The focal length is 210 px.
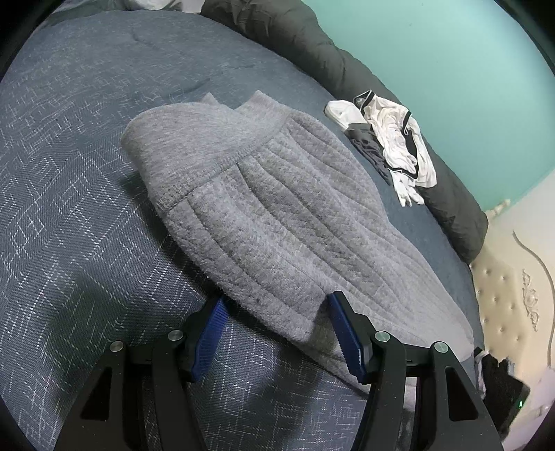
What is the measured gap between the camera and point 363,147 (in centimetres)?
45.0

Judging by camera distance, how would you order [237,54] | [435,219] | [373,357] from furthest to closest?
[435,219]
[237,54]
[373,357]

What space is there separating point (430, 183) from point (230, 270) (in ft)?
3.063

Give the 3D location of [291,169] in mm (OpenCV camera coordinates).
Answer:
(8, -41, 130)

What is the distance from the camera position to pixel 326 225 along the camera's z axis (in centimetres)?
13.3

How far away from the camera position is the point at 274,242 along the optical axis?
0.370ft

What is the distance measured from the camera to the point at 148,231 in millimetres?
94

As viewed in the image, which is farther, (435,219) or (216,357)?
(435,219)

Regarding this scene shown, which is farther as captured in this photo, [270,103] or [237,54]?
[237,54]

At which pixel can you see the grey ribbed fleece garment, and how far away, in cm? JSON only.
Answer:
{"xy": [278, 215], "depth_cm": 12.2}

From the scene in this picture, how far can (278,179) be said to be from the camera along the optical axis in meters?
0.125

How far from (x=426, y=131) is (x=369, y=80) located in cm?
49.6

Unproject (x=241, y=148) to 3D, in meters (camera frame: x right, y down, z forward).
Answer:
(-0.022, -0.051, 0.117)

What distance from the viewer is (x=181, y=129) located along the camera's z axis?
94 millimetres

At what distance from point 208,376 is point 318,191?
123mm

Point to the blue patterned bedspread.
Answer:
[69, 208]

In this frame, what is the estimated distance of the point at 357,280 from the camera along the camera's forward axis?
140mm

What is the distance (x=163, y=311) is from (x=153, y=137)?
82mm

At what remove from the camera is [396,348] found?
2.44 inches
